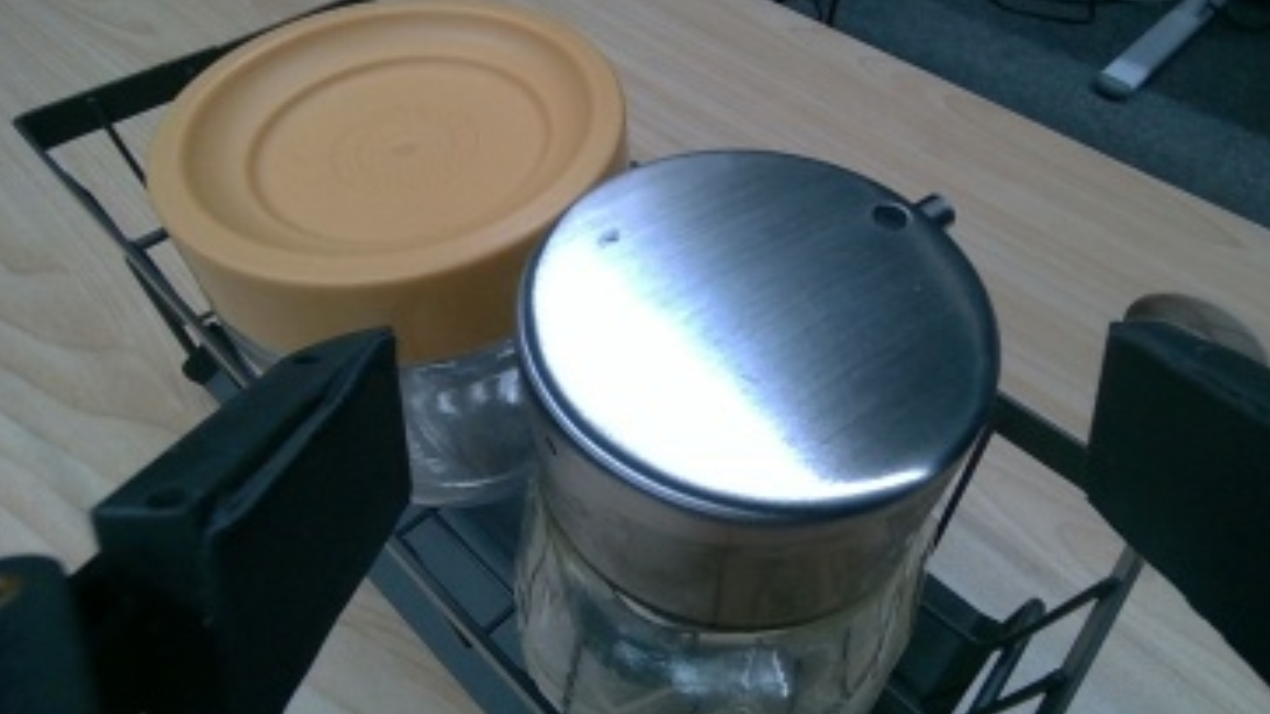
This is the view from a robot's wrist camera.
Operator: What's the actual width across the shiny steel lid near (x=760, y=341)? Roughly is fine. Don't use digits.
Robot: Five centimetres.
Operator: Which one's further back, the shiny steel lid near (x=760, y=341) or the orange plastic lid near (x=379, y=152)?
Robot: The orange plastic lid.
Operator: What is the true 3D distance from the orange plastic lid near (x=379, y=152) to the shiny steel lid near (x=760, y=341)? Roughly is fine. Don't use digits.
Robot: Nine centimetres.
